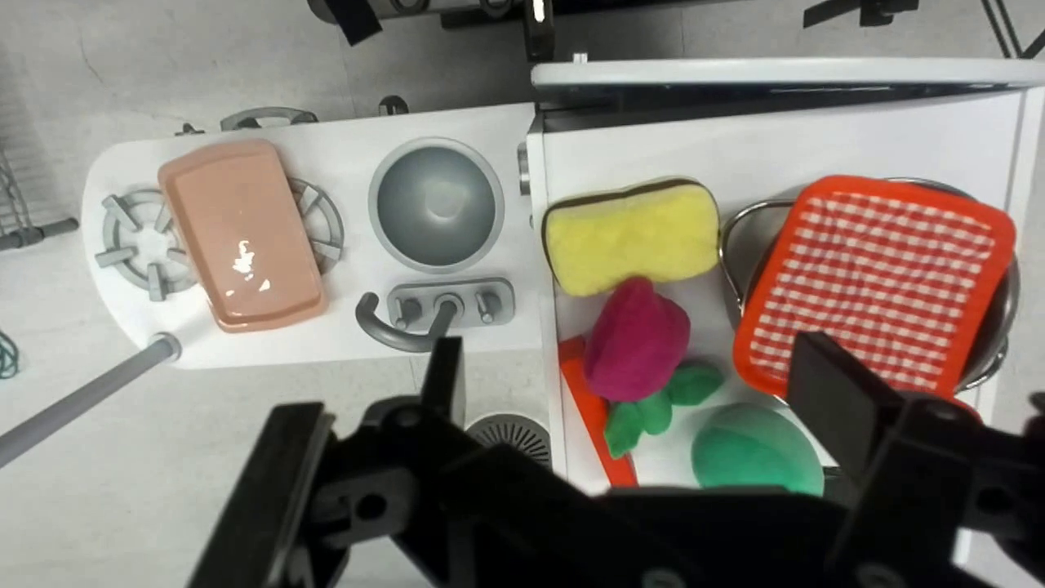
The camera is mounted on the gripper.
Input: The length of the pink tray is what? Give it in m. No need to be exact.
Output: approx. 0.23 metres
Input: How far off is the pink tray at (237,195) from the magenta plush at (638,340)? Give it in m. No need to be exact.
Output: approx. 0.60 metres
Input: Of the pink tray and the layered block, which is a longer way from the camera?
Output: the pink tray
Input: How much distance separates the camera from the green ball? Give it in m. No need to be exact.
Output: approx. 0.32 metres
